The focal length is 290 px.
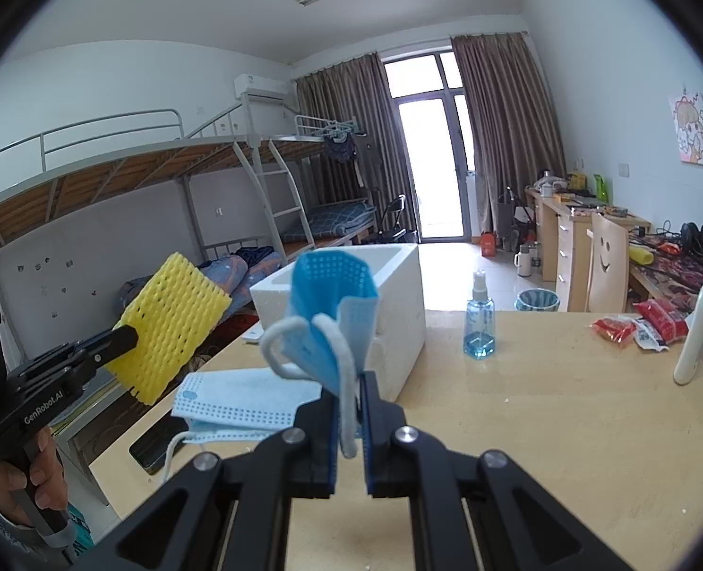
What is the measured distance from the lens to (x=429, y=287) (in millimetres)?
2467

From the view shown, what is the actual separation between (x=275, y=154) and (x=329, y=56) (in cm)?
254.7

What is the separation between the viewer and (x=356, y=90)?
3194 mm

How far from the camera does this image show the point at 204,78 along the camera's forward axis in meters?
2.25

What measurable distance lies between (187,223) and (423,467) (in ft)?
9.22

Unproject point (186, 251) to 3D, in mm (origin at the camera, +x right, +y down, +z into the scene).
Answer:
(-1505, -337, 2346)

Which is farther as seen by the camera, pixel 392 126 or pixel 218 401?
pixel 392 126

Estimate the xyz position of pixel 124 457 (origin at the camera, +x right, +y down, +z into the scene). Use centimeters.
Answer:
(-34.3, 25.1, 27.3)

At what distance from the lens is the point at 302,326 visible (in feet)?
0.25

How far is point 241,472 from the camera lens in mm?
62

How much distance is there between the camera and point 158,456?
0.27m

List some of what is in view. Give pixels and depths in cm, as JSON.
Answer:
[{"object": "wooden table", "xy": [537, 431], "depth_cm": 23.9}, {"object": "folded blue mask", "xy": [331, 309], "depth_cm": 8.7}, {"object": "blue spray bottle", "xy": [479, 323], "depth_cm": 37.1}, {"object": "white foam box", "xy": [395, 285], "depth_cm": 31.9}]

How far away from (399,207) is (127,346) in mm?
2790

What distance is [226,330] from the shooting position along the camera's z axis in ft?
6.18

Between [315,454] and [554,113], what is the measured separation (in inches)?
149.97

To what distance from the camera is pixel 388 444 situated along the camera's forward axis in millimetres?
74

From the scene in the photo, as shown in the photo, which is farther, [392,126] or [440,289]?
[392,126]

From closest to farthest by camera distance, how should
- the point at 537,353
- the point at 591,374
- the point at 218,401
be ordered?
the point at 218,401 → the point at 591,374 → the point at 537,353
